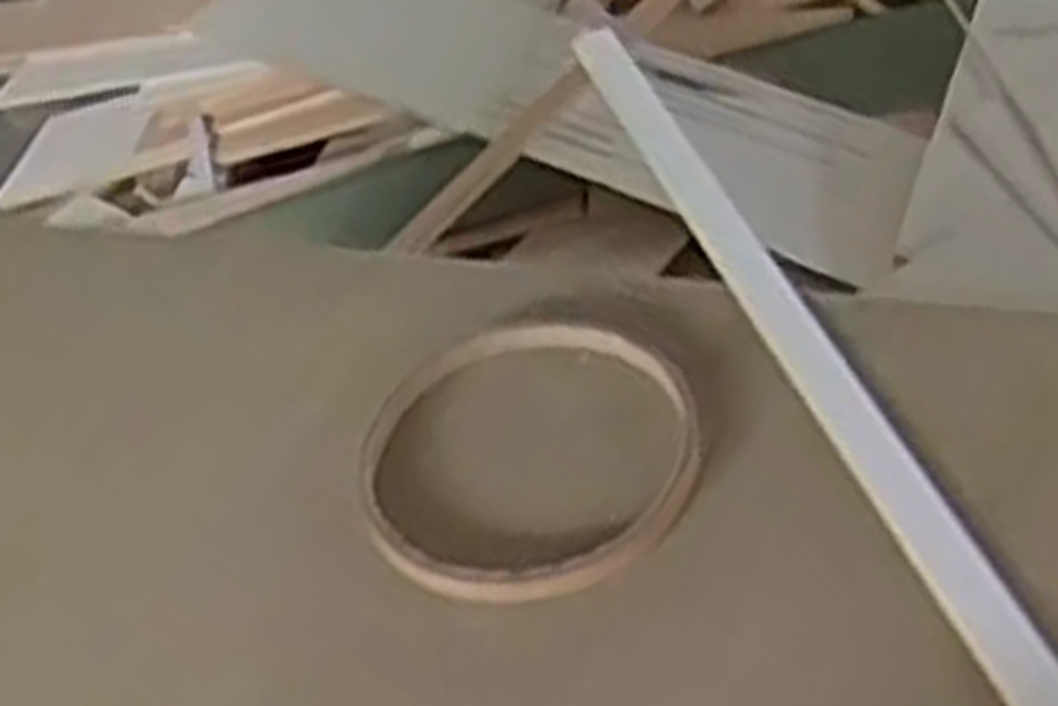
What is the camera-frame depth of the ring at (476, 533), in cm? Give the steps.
Edge pixels: (362, 457), (705, 457)
Actual span parallel to the image plane ≈ 16.9 cm
Apparent span = 705 - 362 = 343 px
Focal length ≈ 1680 px
Distance from the camera = focal length · actual span / apparent span = 1680 · 16.9 / 343 = 82.8 cm
